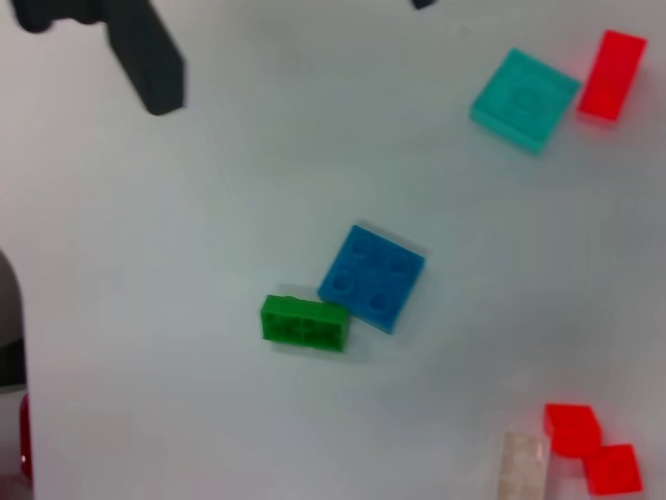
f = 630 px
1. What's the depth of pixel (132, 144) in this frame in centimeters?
~27.2 cm.
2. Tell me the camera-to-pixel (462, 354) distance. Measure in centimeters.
~23.2 cm.
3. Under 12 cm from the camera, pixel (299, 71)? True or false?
False.
